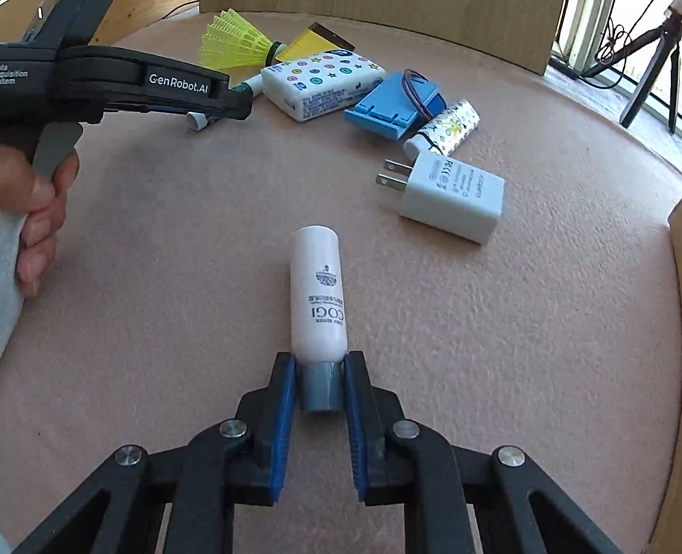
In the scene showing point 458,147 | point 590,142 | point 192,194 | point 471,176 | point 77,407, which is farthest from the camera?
point 590,142

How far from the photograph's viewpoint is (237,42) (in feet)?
0.75

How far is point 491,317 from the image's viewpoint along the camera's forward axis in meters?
0.14

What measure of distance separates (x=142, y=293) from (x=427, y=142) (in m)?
0.17

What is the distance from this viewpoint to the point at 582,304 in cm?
14.2

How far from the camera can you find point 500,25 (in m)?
0.29

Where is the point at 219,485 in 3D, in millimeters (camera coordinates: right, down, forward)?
(-23, 41, 55)

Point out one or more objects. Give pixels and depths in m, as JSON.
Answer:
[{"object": "pale pink cream tube", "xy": [317, 290], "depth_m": 0.123}]

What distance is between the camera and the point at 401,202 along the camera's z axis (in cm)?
15.8

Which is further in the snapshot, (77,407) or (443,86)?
(443,86)

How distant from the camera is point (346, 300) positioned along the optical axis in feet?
0.46

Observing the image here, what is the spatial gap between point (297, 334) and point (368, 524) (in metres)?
0.07

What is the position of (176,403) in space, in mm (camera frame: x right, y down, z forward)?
(-62, 49, 115)

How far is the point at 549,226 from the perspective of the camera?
169 mm

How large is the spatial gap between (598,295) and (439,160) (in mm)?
111

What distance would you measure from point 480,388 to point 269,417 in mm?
84

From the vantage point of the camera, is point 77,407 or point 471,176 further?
point 471,176

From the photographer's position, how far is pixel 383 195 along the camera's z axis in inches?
6.86
